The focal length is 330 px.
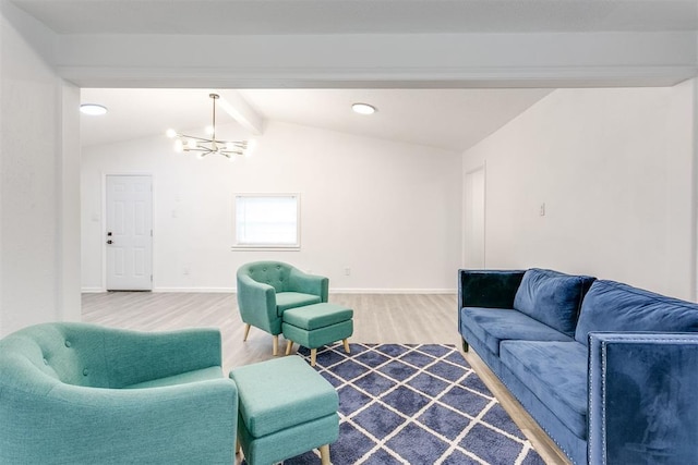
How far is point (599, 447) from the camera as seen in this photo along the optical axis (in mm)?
1303

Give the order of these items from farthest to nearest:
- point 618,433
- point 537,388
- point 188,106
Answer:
point 188,106, point 537,388, point 618,433

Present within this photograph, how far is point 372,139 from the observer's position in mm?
5637

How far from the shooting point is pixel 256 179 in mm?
5719

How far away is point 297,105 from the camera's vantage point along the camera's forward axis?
4.60 meters

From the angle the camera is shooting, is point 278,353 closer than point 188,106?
Yes

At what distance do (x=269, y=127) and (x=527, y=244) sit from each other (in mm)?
4336

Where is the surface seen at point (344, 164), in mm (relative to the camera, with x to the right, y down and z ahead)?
(-83, -1144, 5656)

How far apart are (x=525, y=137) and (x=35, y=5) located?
3958 millimetres

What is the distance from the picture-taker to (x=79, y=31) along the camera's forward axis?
74.7 inches

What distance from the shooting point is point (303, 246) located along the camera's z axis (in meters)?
5.70

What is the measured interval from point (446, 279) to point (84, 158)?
6.45 meters

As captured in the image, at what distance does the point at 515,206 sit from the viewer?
3.81m

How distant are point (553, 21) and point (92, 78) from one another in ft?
8.52

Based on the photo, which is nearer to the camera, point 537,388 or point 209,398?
point 209,398

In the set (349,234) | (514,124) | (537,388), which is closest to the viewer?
(537,388)

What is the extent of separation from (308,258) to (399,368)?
10.7 feet

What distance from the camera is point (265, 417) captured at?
4.63 ft

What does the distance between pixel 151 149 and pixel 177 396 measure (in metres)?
5.76

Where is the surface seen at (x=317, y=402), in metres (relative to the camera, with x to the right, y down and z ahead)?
(-0.14, 0.78, 1.53)

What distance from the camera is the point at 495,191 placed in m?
4.33

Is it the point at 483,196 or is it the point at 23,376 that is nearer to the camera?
the point at 23,376

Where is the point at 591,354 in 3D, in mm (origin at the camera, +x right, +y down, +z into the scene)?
(961, 484, 1324)
